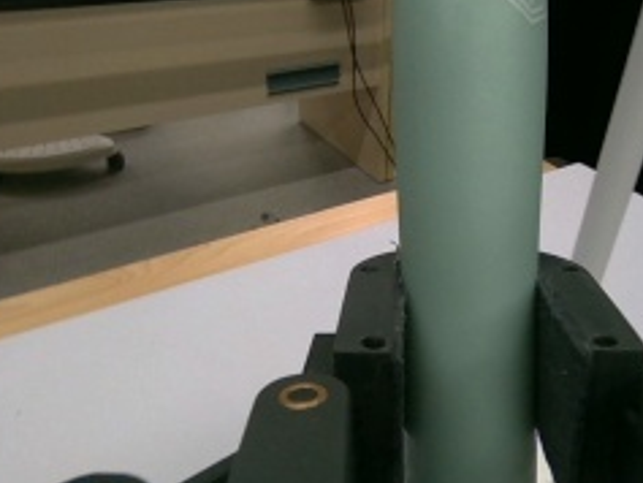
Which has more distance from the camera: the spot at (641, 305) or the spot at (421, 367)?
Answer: The spot at (641, 305).
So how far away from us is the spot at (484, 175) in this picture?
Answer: 8.2 cm.
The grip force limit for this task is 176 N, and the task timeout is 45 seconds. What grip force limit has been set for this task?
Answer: The grip force limit is 176 N.
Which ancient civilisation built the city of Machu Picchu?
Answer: The Inca civilisation
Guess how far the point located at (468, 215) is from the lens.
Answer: 8.4 cm.
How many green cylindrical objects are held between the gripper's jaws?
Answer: One
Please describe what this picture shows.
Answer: A black gripper holds an upright, muted green cylindrical object above a white table with a wooden edge, with a grey floor and beige furniture in the background.
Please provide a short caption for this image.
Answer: A robotic gripper grasps a smooth green cylinder over a white tabletop.
